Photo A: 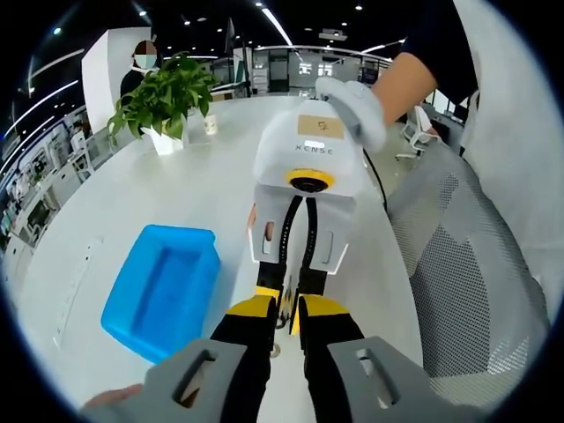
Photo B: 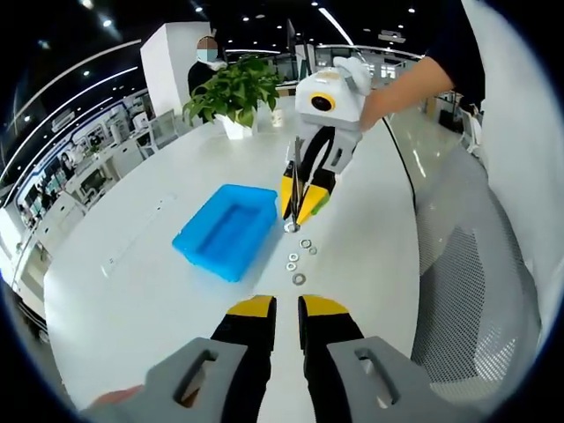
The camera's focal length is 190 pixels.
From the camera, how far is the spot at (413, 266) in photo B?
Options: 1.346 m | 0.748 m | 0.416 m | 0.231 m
0.231 m

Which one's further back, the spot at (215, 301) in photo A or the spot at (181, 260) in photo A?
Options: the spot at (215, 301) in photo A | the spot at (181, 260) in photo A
the spot at (181, 260) in photo A

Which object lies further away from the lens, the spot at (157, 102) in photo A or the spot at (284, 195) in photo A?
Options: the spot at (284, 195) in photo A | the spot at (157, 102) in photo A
the spot at (157, 102) in photo A

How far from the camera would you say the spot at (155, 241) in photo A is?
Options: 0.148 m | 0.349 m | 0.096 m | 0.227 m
0.227 m

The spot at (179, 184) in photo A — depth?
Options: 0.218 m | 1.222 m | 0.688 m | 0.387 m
0.387 m

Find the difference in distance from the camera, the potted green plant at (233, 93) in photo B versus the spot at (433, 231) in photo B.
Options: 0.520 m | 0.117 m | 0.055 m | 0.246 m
0.246 m

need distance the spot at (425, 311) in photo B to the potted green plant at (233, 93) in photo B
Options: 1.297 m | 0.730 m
0.730 m

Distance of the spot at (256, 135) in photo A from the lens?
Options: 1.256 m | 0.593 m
0.593 m

